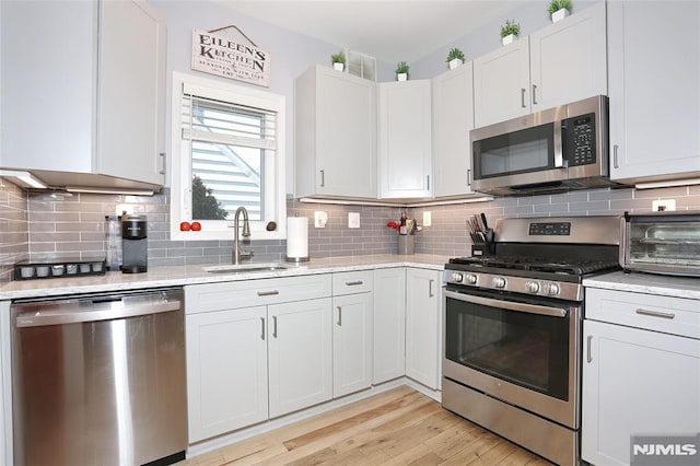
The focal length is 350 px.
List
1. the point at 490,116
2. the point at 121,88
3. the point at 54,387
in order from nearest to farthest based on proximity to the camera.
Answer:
the point at 54,387
the point at 121,88
the point at 490,116

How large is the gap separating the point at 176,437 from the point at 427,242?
7.71 ft

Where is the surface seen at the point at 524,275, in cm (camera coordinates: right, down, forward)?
(90, 22, 179)

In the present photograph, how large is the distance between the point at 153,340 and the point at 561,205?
2504 millimetres

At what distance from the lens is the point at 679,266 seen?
157cm

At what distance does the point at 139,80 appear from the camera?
1854 millimetres

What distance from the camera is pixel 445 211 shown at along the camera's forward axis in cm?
302

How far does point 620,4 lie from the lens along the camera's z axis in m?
1.76

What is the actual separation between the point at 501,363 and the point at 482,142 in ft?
4.62

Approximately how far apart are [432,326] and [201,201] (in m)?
1.83

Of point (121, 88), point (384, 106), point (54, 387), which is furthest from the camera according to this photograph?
point (384, 106)

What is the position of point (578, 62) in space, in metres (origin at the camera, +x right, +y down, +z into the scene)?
(1.27, -0.95, 1.93)

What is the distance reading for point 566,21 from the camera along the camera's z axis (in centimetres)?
196

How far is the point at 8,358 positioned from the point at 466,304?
7.16 ft

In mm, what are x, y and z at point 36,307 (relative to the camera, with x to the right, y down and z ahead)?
(-1278, 306, 1409)

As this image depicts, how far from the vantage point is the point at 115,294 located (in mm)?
1555

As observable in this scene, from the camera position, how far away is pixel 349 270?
2309mm

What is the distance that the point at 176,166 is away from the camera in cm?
230

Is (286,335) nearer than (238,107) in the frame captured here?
Yes

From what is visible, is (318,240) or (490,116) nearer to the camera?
(490,116)

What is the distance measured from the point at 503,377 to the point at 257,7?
288 centimetres

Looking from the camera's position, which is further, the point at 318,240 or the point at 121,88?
the point at 318,240

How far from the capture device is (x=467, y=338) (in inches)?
82.1
